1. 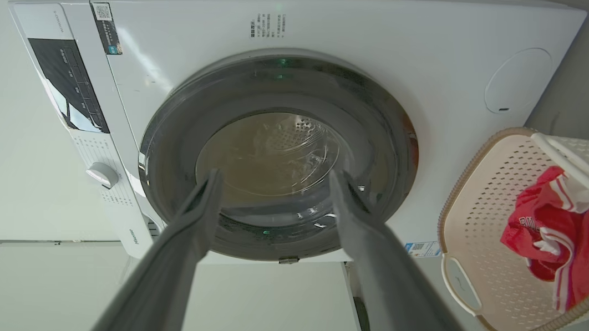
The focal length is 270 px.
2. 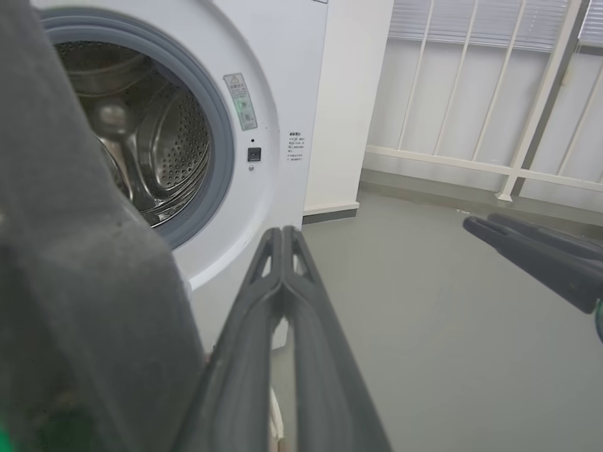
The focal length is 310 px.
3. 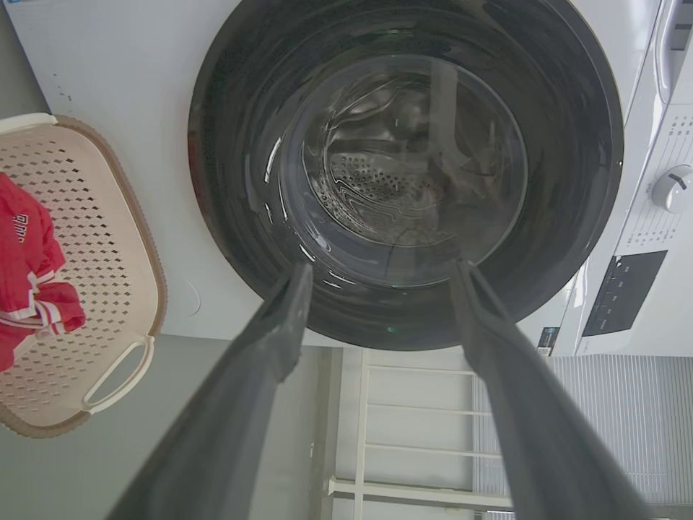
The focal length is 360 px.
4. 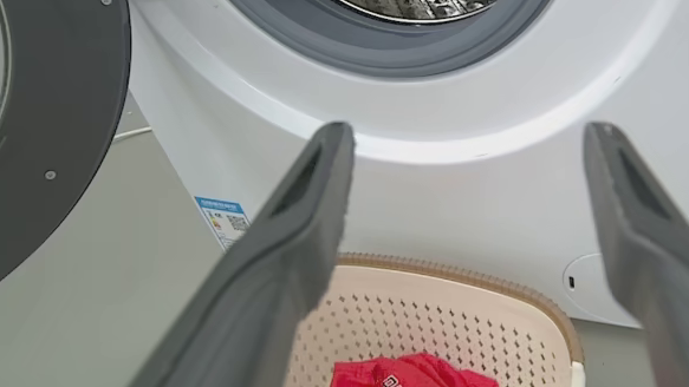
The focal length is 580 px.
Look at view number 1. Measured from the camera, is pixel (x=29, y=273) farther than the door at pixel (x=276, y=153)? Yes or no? yes
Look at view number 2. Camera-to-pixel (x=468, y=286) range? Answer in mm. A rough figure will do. 1084
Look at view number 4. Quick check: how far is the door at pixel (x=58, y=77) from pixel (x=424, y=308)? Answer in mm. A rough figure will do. 375
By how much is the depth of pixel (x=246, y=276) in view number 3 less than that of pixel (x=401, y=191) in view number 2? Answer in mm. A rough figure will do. 1361
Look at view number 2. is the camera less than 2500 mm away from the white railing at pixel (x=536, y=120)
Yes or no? yes
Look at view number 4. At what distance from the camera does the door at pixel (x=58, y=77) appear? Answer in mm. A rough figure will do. 504
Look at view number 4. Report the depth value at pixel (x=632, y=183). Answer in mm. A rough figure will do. 89
